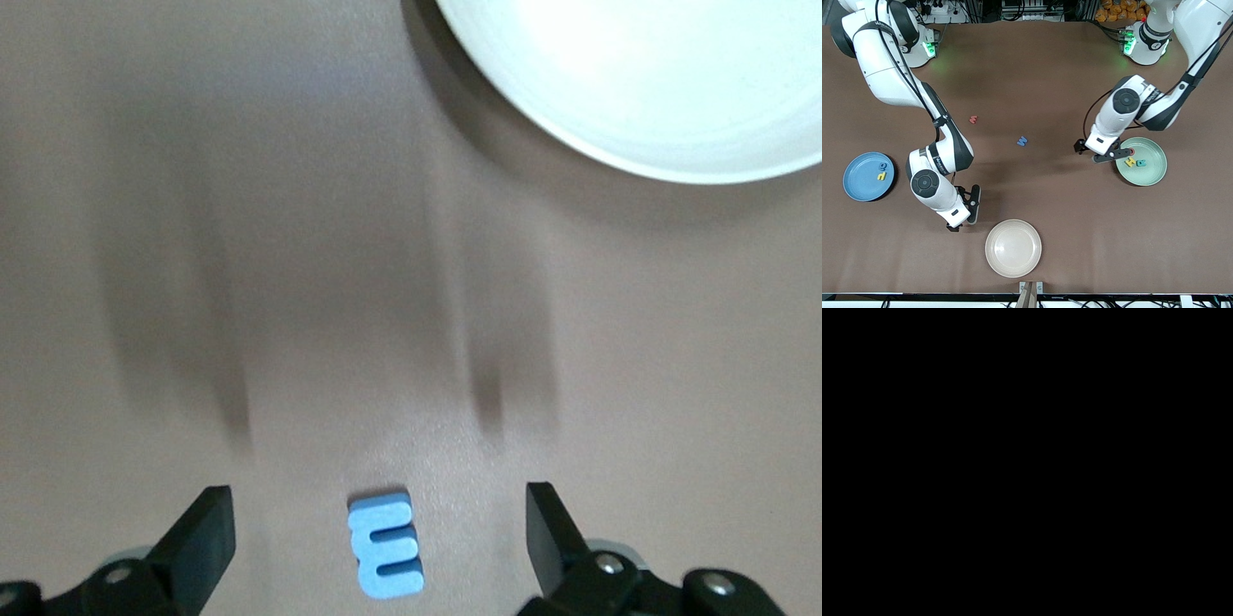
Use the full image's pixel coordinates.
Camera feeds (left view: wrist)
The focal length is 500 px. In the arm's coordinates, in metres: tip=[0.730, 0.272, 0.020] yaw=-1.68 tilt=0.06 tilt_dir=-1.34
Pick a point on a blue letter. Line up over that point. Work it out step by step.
Blue letter: pixel (383, 552)
Spot straight below the gripper: (380, 463)
Gap right in the picture: about 0.000 m
Gap up in the picture: about -0.030 m
Picture right, in the arm's axes = (cos(yaw), sin(yaw)) = (cos(-1.68), sin(-1.68)) = (-0.109, -0.994)
Picture up, in the arm's axes = (-sin(yaw), cos(yaw)) = (0.994, -0.109)
Move = gap right * picture right + gap up * picture up = 0.000 * (-0.109, -0.994) + (-0.030) * (0.994, -0.109) = (-0.030, 0.003) m
New position = tip + move = (0.730, 0.272) + (-0.030, 0.003) = (0.700, 0.275) m
Length of the move = sqrt((-0.030)^2 + 0.003^2) = 0.030 m
Already lined up (within 0.02 m)? 0.030 >= 0.02, so no
